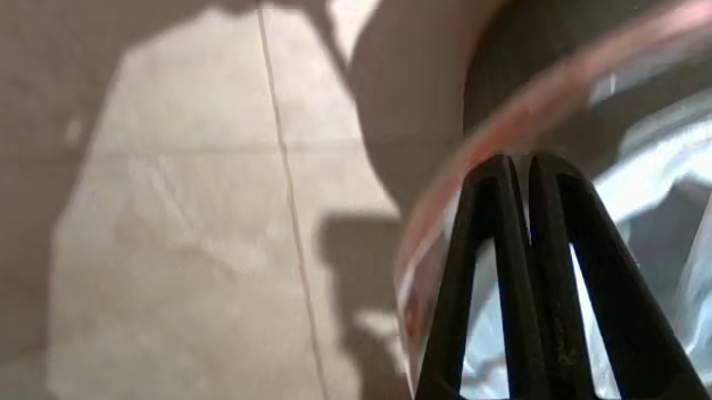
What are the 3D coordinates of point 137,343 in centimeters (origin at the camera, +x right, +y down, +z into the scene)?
(-17.0, 11.5, 61.3)

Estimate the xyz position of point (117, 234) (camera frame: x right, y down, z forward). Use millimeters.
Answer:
(-170, 26, 565)

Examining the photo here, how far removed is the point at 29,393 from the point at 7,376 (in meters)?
0.022

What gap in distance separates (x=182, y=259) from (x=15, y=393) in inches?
8.17

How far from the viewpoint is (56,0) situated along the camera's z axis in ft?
1.591

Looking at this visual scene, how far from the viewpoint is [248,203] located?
1.778ft

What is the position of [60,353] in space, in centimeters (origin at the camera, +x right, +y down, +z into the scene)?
(-23.2, 12.4, 62.6)

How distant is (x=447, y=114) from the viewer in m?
0.492

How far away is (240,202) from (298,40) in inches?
5.07

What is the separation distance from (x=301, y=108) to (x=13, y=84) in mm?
187

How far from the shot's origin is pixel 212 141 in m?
0.521

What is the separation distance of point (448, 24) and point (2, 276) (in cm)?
38.5

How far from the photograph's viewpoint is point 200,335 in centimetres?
60.3

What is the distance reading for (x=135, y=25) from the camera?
48.7 centimetres

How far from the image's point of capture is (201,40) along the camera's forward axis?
487mm

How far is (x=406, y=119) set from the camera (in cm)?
49.8

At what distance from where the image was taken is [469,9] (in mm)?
458

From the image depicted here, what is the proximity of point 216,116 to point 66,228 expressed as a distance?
15.0cm
